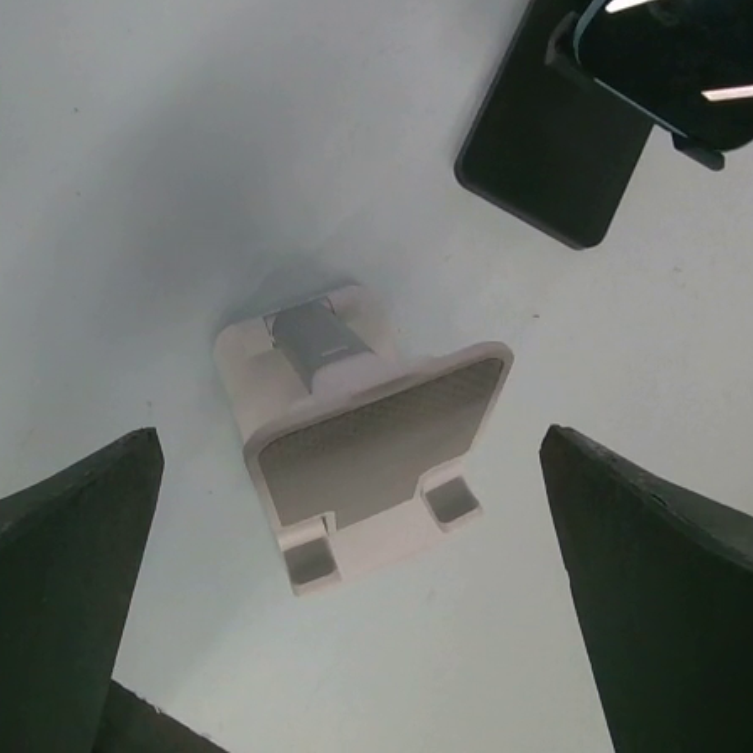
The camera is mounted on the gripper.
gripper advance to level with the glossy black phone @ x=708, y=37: 5 inches
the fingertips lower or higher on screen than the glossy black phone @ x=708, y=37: Lower
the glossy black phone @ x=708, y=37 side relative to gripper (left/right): Right
